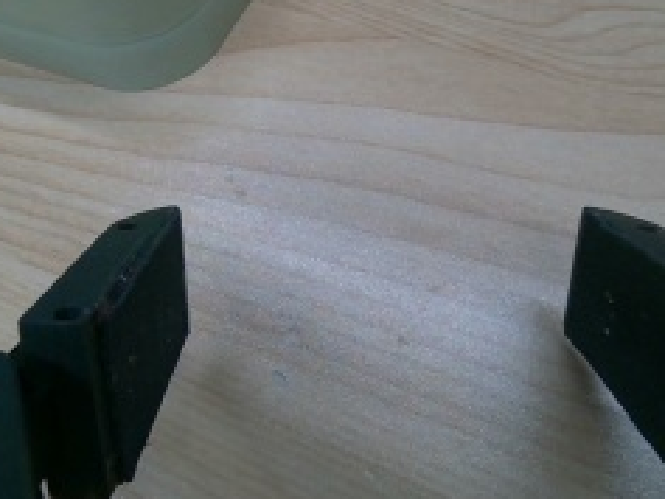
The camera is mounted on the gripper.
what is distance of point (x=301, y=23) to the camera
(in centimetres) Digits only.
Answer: 15.3
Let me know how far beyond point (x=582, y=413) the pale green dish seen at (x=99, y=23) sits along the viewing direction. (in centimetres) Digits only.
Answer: 2.7
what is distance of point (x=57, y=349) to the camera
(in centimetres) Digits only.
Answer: 6.6
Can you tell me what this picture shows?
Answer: Two dark gripper jaws are held open over a light wooden surface, with the rounded corner of a pale green object at the top left.
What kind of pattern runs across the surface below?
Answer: Wavy wood grain lines
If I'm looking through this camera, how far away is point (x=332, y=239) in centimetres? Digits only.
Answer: 12.3
